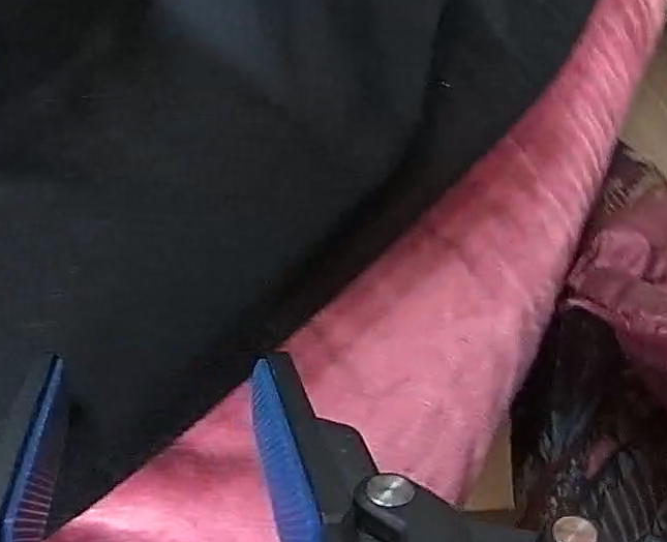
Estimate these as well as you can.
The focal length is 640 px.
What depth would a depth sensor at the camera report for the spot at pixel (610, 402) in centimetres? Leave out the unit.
26.6
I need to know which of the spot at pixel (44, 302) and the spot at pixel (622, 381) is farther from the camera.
spot at pixel (622, 381)
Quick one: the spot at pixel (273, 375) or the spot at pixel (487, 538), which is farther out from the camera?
spot at pixel (273, 375)
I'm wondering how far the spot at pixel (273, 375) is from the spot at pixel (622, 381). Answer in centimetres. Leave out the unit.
21.6
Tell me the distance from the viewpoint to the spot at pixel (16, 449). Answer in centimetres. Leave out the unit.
8.2
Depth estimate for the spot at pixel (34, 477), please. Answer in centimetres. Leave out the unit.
8.3
